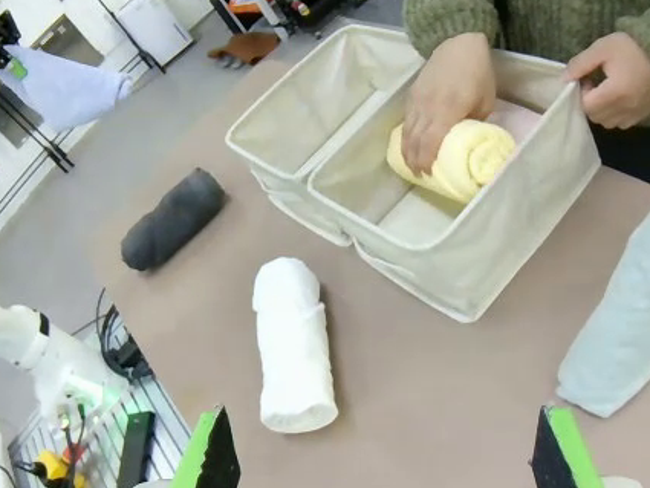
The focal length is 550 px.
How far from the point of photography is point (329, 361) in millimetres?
663

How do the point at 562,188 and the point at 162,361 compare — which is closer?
the point at 562,188

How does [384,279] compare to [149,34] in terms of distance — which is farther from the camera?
[149,34]

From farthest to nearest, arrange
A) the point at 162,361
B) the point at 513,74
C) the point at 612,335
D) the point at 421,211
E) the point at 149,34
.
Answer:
the point at 149,34 → the point at 162,361 → the point at 421,211 → the point at 513,74 → the point at 612,335

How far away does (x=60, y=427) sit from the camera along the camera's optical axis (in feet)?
3.282

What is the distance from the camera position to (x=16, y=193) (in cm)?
411.4

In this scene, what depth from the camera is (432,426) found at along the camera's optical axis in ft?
1.806

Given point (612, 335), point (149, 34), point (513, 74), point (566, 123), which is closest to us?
point (612, 335)

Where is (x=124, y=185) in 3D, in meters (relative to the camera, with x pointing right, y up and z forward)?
(-1.229, 0.362, 3.253)

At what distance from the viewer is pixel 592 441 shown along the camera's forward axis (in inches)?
17.98

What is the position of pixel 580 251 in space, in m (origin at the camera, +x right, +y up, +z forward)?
(0.285, -0.006, 0.578)

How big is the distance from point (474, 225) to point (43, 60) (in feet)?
2.243

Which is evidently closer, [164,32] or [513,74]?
[513,74]

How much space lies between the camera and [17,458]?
1074 millimetres

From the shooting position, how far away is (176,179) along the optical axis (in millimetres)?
1107

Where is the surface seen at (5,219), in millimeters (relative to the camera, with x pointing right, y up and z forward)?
(-2683, 233, 4133)

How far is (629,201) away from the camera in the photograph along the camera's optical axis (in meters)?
0.582

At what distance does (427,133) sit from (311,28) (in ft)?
9.138

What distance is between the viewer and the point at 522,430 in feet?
1.639

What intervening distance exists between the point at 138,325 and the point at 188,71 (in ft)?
10.861

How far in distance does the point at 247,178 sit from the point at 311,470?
1.815 ft

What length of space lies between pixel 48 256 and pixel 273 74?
2.753 metres

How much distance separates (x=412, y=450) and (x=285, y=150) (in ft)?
1.719
